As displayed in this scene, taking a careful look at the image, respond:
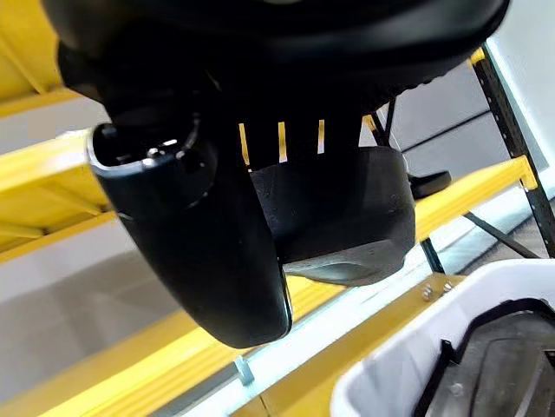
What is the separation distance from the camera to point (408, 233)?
87 millimetres

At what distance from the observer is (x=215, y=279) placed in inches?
2.59

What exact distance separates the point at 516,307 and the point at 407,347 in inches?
8.43

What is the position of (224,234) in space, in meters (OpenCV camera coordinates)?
(-0.012, 0.005, 0.061)

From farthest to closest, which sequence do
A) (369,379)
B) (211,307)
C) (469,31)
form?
(369,379) > (211,307) > (469,31)

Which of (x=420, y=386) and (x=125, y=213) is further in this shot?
(x=420, y=386)

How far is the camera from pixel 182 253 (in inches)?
2.41

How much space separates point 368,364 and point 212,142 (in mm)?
383

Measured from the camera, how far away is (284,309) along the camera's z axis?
80 millimetres

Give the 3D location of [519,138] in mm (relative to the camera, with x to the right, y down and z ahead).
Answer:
(660, -207, 711)

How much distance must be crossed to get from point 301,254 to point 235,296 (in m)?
0.023

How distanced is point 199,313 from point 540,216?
0.904 meters

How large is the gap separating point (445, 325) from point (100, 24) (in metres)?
0.498

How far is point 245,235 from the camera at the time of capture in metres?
0.064

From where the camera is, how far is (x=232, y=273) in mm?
66

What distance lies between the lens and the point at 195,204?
0.057 metres

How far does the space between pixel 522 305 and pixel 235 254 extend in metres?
0.560

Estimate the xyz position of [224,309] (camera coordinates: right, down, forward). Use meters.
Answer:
(-0.014, 0.026, 0.071)

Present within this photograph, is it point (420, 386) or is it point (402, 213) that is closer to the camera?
point (402, 213)

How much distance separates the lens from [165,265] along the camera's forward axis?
6.4cm

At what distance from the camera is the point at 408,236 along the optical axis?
8.8cm

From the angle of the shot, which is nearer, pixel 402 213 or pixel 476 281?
pixel 402 213

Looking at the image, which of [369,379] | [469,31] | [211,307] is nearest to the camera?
[469,31]
